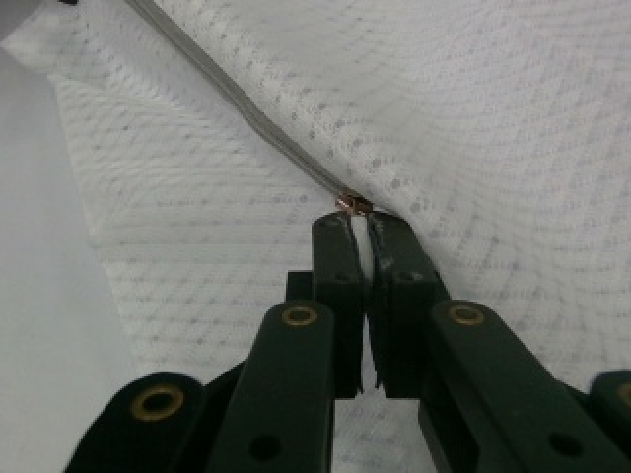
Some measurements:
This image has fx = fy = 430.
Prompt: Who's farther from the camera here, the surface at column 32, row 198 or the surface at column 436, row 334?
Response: The surface at column 32, row 198.

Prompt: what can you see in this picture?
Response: a black gripper, white mesh fabric with a grey zipper, and a small copper-coloured zipper slider.

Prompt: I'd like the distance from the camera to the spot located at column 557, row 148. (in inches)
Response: 5.2 in.

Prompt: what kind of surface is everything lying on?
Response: a plain, pale surface

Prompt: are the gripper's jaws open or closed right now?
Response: nearly closed

